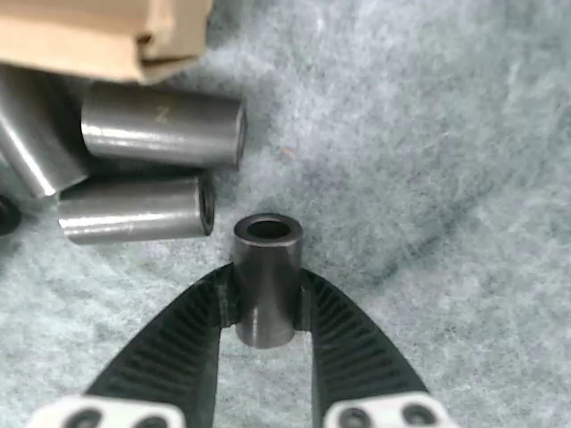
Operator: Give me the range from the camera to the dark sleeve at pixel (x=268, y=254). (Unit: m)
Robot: Depth: 0.099 metres.
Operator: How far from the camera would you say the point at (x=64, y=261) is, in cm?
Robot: Looks like 11.9 centimetres.
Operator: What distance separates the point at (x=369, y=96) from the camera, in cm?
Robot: Depth: 10.2 centimetres.
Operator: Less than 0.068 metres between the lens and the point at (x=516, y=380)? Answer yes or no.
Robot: No.
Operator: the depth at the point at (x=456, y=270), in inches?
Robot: Approximately 4.7 inches.
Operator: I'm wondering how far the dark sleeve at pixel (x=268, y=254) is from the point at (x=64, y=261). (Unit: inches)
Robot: Best guess: 2.5 inches.
